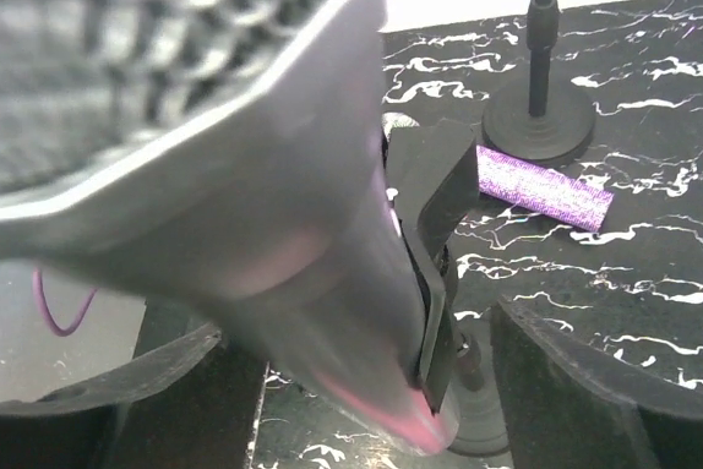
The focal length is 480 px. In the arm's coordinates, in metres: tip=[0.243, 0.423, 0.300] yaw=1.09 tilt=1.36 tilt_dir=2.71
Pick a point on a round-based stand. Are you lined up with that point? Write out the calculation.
Round-based stand: pixel (550, 140)
Spot straight below the gripper: (458, 424)
Gap right in the picture ≈ 0.108 m
Gap up in the picture ≈ 0.249 m
Picture right, in the arm's axes = (cos(yaw), sin(yaw)) = (cos(1.09), sin(1.09)) = (0.462, 0.887)
Picture up, in the arm's axes = (-sin(yaw), cos(yaw)) = (-0.887, 0.462)
Move = gap right · picture right + gap up · picture up = 0.108 · (0.462, 0.887) + 0.249 · (-0.887, 0.462) = (-0.171, 0.211) m
New position = tip + move = (0.243, 0.423) + (-0.171, 0.211) = (0.072, 0.634) m
Distance to move = √((-0.171)² + 0.211²) = 0.272 m
Lined up (within 0.02 m)? 0.272 ≥ 0.02, so no
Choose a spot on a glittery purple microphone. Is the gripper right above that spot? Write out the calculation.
Glittery purple microphone: pixel (521, 183)
Spot straight below the gripper: (458, 424)
Gap right in the picture ≈ 0.073 m
Gap up in the picture ≈ 0.195 m
Picture right, in the arm's axes = (cos(yaw), sin(yaw)) = (cos(1.09), sin(1.09)) = (0.462, 0.887)
Picture up, in the arm's axes = (-sin(yaw), cos(yaw)) = (-0.887, 0.462)
Move = gap right · picture right + gap up · picture up = 0.073 · (0.462, 0.887) + 0.195 · (-0.887, 0.462) = (-0.139, 0.155) m
New position = tip + move = (0.243, 0.423) + (-0.139, 0.155) = (0.104, 0.578) m
Distance to move = √((-0.139)² + 0.155²) = 0.208 m
Lined up (within 0.02 m)? 0.208 ≥ 0.02, so no
